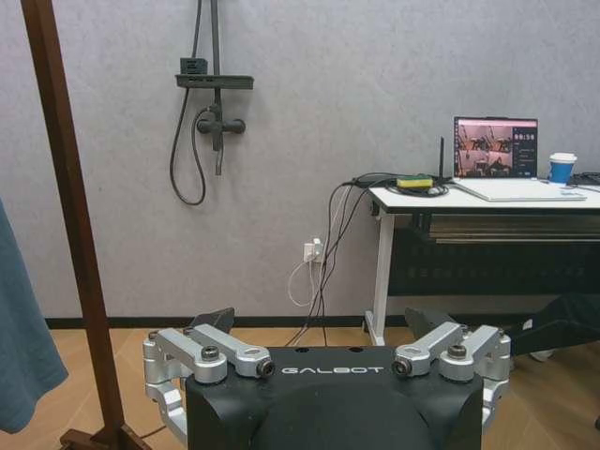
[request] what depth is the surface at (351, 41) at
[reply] Approximately 127 centimeters.
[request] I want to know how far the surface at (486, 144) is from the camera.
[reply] 123 centimeters, roughly.
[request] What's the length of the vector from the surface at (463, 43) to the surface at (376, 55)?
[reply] approx 34 centimeters
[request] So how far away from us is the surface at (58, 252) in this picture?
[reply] Looks like 143 centimeters.
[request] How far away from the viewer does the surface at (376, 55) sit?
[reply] Maybe 129 centimeters.
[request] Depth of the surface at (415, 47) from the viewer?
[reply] Close to 128 centimeters.
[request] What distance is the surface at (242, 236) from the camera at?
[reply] About 148 centimeters.
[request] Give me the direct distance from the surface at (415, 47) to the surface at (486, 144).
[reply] They're about 46 centimeters apart.
